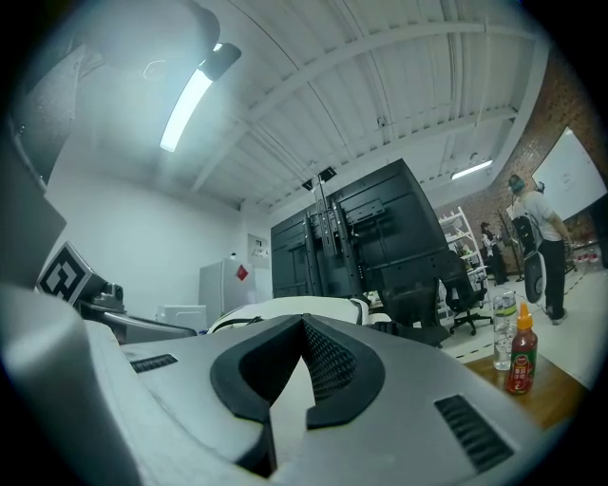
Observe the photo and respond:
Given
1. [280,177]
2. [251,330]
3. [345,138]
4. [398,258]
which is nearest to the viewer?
[251,330]

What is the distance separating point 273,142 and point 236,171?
805 millimetres

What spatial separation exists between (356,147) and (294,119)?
111.0 cm

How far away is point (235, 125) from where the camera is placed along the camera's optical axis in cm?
142.0

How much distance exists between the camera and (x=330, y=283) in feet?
2.650

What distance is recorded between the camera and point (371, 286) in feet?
2.149

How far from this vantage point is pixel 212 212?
87.25 inches

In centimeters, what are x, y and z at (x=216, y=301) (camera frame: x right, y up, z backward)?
(-98.0, -66.4, -140.9)

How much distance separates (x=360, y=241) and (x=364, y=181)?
1.359 ft

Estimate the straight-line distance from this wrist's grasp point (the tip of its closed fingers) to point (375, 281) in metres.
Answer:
0.669

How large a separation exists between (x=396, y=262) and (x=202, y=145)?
2.511 m

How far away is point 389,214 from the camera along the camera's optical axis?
700mm

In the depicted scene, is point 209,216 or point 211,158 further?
point 209,216

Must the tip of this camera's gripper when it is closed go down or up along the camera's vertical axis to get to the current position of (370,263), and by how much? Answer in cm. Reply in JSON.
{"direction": "down", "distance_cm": 5.4}

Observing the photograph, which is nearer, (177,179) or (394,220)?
(394,220)

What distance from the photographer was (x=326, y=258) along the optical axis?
0.863m

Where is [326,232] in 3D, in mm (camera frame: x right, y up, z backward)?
(136, 61, -828)

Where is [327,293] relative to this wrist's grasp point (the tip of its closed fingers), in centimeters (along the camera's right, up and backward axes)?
(14.7, -24.3, -68.9)

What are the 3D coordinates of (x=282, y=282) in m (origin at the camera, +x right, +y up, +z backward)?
(-0.161, -0.314, -1.099)

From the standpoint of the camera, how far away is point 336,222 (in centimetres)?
75.7

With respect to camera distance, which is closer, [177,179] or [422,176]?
[177,179]

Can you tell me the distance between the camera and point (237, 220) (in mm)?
2593

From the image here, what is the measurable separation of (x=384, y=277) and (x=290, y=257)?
0.691m

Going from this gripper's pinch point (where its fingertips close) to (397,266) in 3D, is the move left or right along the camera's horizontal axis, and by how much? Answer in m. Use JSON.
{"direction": "right", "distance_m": 0.456}

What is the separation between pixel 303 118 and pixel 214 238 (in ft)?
7.196

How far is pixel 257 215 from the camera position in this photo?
2851 mm

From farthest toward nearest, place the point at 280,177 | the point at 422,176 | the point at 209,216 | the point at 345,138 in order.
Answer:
the point at 422,176 > the point at 280,177 > the point at 209,216 > the point at 345,138
